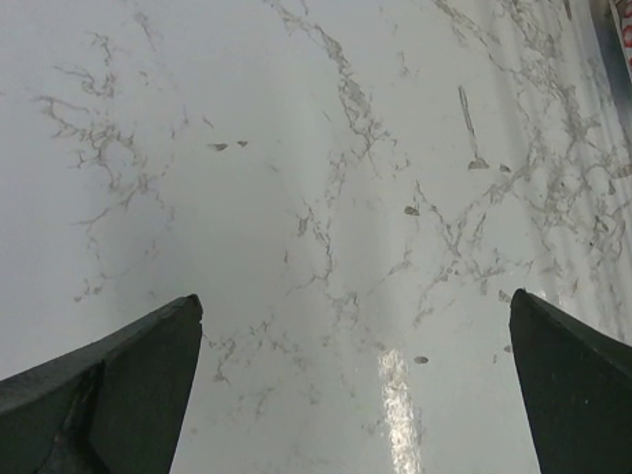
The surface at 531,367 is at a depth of 5.0 in.
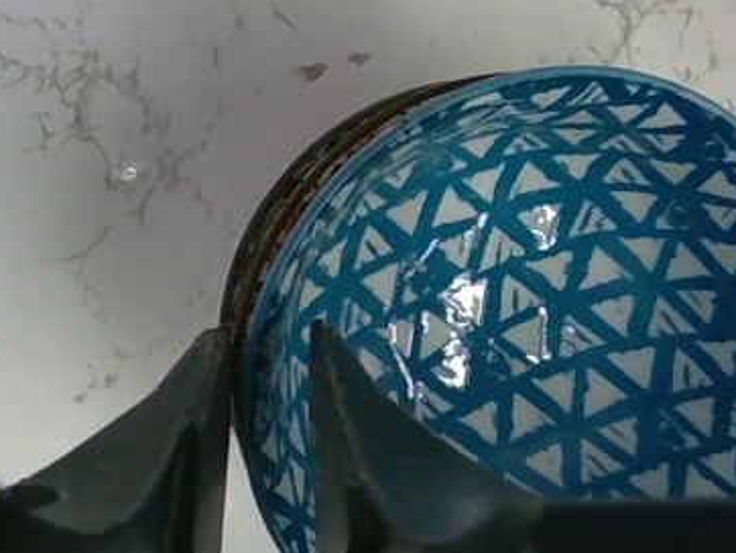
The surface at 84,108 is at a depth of 8.2 in.
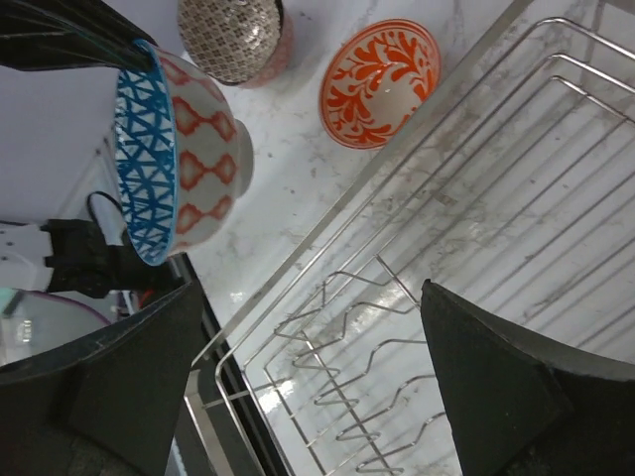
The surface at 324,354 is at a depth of 15.5 in.
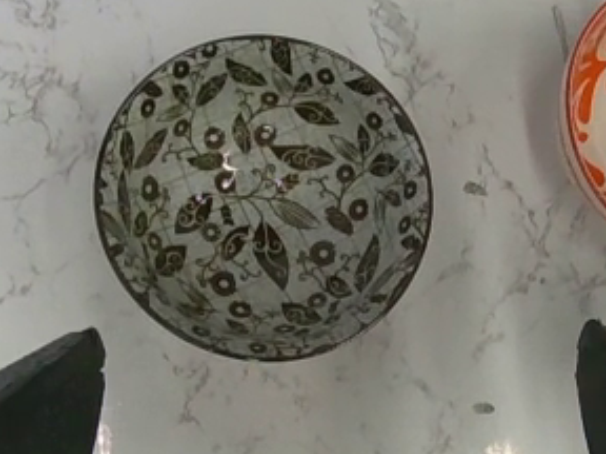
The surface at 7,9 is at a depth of 13.8 in.
